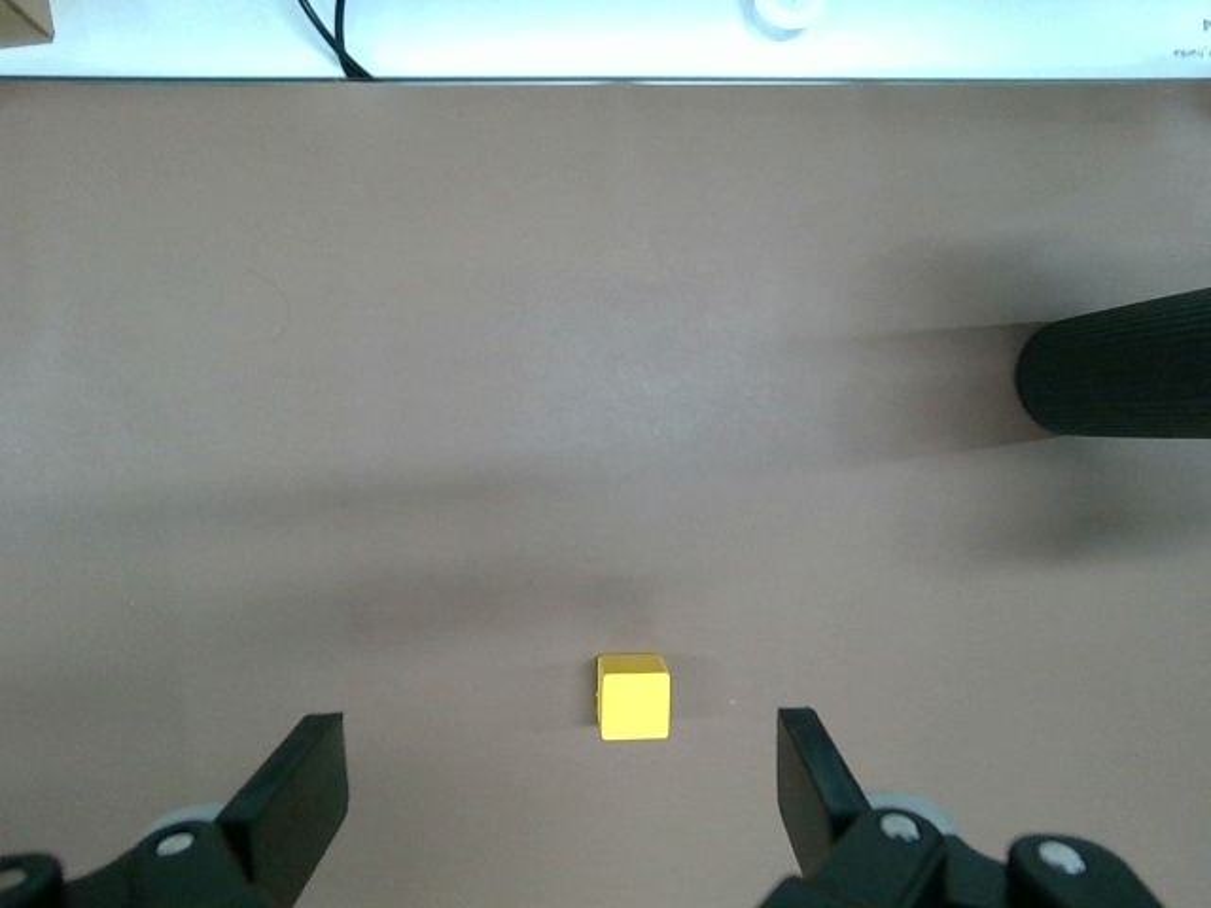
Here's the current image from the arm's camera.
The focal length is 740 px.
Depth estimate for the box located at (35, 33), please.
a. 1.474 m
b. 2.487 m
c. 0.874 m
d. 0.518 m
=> d. 0.518 m
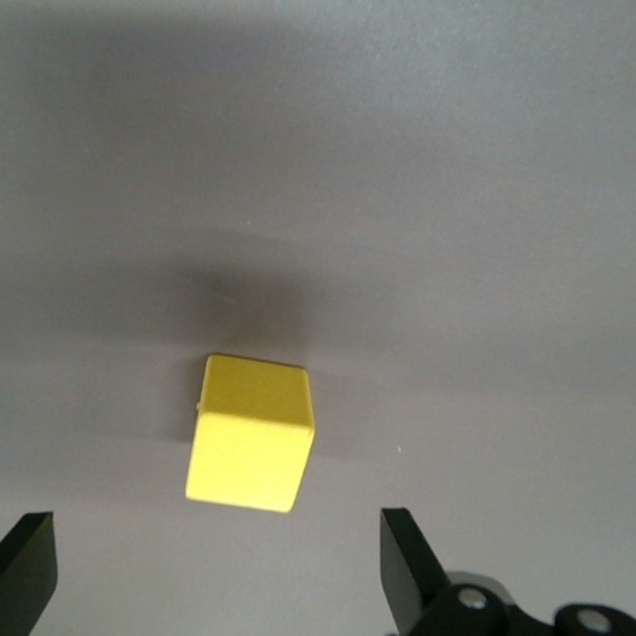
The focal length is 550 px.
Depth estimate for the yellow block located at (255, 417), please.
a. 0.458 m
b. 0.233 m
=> b. 0.233 m
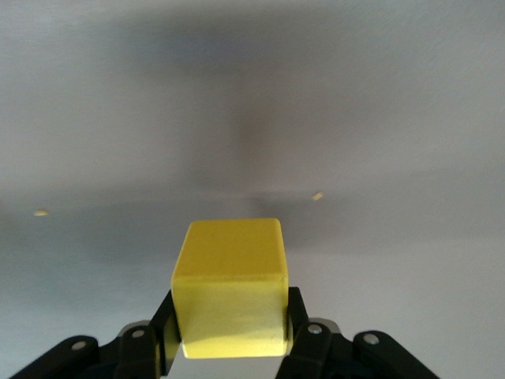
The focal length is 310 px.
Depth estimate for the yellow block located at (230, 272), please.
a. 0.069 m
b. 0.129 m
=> b. 0.129 m
